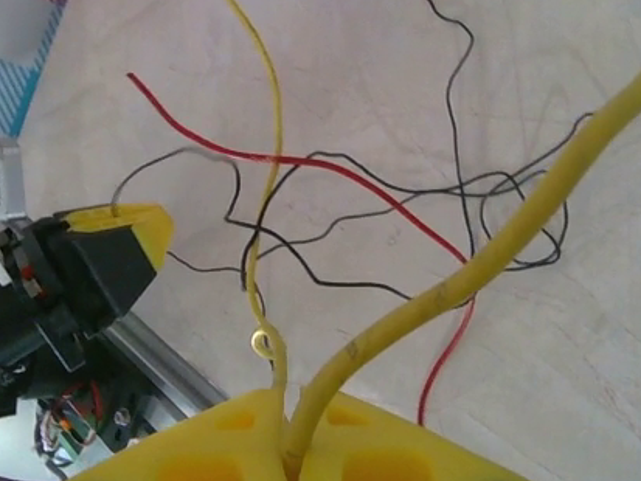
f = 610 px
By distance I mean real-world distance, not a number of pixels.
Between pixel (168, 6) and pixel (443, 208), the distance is fourteen inches.
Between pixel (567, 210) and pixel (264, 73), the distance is ten inches.
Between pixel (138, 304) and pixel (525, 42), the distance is fifteen inches.
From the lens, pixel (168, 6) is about twenty-two inches away.
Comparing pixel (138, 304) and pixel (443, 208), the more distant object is pixel (138, 304).
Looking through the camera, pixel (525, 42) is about fourteen inches away.
